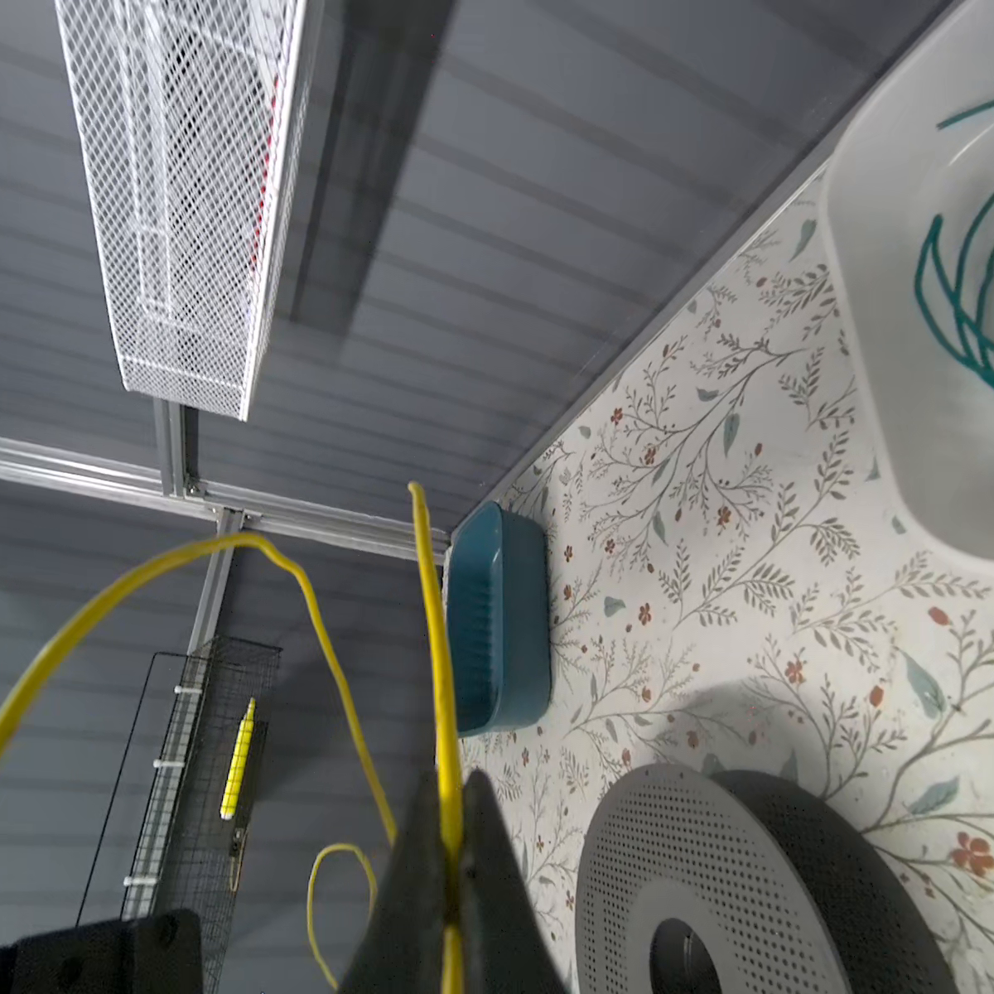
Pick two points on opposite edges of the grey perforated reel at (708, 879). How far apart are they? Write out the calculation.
True size ≈ 18.1 cm
Opposite edges: (578, 879), (895, 879)
Apparent size = 895 - 578 = 317 px
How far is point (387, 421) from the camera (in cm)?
75.1
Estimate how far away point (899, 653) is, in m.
0.286
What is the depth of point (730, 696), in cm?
37.7
